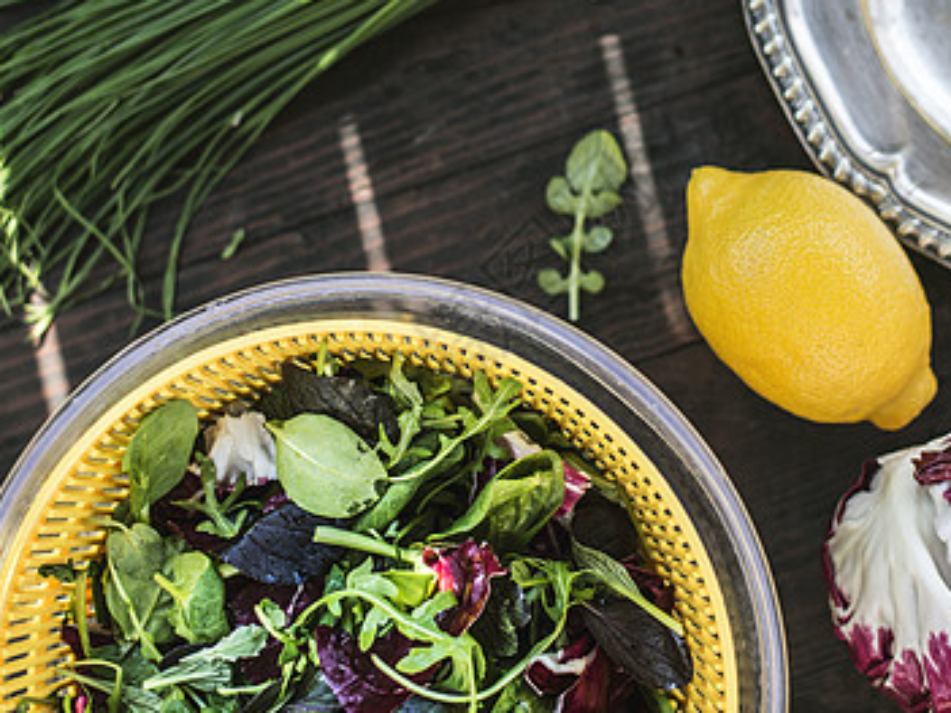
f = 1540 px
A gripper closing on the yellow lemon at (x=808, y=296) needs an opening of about 2.3 inches.
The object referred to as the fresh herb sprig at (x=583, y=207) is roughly 2.3 inches long.
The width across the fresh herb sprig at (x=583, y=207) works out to 0.9 inches.
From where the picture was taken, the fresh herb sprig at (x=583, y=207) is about 18.7 inches away.
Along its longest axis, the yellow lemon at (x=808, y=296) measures 3.6 inches.
